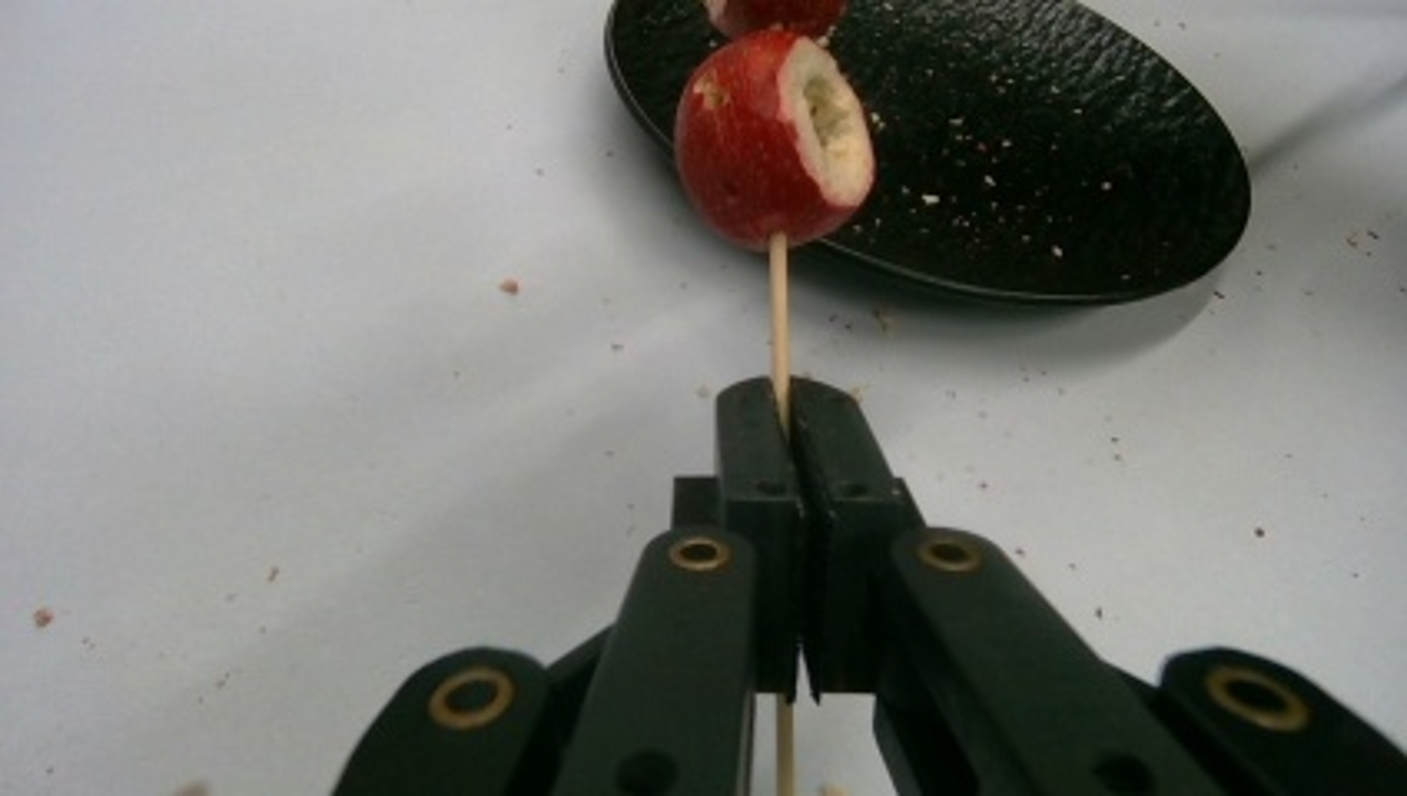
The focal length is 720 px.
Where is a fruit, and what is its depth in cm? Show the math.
Position in the image: (774, 157)
Endpoints: (738, 42), (804, 240)
Span in the image = √((804 − 738)² + (240 − 42)²) = 209 px
Real span ≈ 2.4 cm
Depth = focal length × real span / span in the image = 720 × 2.4 / 209 = 8.3 cm
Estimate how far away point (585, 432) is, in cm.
15.7
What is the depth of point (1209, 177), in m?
0.224
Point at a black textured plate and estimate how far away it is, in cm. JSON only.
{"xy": [1063, 194], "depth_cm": 22.3}
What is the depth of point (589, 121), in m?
0.228
